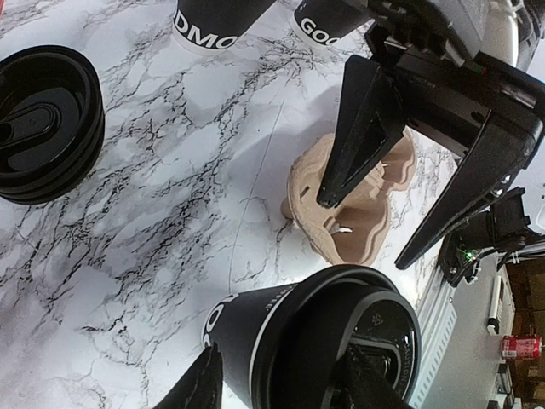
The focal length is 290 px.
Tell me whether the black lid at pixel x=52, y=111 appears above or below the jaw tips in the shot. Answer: Above
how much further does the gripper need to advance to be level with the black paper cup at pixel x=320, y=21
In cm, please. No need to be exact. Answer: Roughly 28 cm
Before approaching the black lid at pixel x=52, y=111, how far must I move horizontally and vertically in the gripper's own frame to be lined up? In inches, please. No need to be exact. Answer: 5 in to the left, 3 in up
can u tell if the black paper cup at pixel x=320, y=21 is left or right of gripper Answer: Right
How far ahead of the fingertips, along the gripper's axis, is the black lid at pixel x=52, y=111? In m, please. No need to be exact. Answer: Roughly 0.07 m
